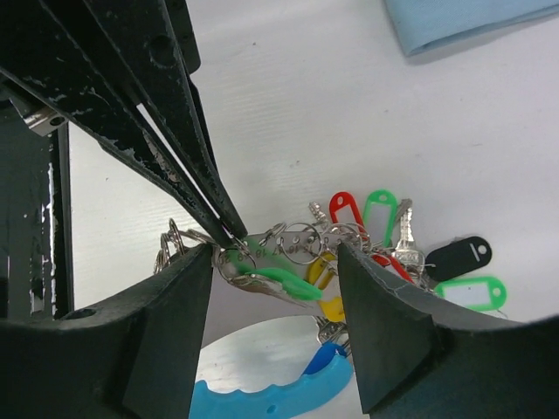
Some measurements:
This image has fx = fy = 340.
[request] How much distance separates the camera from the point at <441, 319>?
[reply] 6.9 centimetres
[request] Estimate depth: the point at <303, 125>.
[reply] 27.1 centimetres
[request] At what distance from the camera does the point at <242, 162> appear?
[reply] 26.9 centimetres
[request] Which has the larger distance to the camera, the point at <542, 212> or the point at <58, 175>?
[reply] the point at <58, 175>
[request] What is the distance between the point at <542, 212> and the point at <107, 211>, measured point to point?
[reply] 32.6 centimetres
